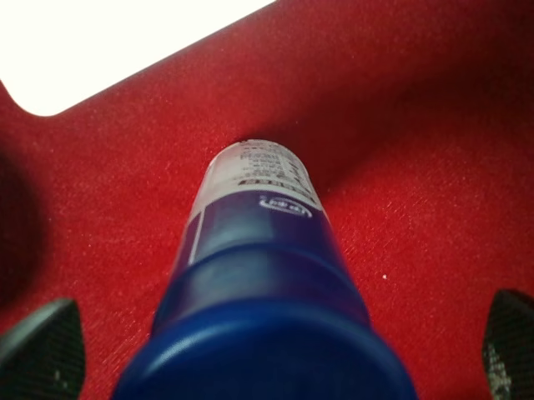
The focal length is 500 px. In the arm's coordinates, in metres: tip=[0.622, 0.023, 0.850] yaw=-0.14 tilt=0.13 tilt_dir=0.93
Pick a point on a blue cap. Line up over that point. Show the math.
Blue cap: pixel (267, 333)
Where the gripper would land: (261, 190)
Offset right in the image: about -0.007 m
Offset up in the image: about 0.026 m, ignoring height (the point only appears below the landing spot because of the viewpoint)
Image right, in the arm's axes = (cos(yaw), sin(yaw)) = (cos(-0.14), sin(-0.14)) = (0.990, -0.140)
Image up, in the arm's axes = (-sin(yaw), cos(yaw)) = (0.140, 0.990)
Move = offset right * image right + offset up * image up = -0.007 * (0.990, -0.140) + 0.026 * (0.140, 0.990) = (-0.003, 0.027) m
New position = tip + move = (0.622, 0.023) + (-0.003, 0.027) = (0.619, 0.050) m
Length of the move = sqrt((-0.003)^2 + 0.027^2) = 0.027 m
Lined up before the move (within 0.02 m)? 0.027 >= 0.02, so no
